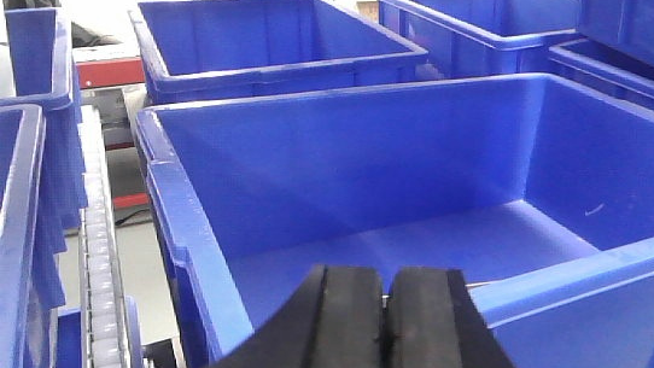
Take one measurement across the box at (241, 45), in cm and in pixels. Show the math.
True span ≈ 35.4 cm
Endpoints: (142, 53), (398, 35)
Apparent span = √((398 - 142)² + (53 - 35)²) = 257 px
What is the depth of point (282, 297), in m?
0.571
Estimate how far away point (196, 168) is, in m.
0.571
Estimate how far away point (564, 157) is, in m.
0.694
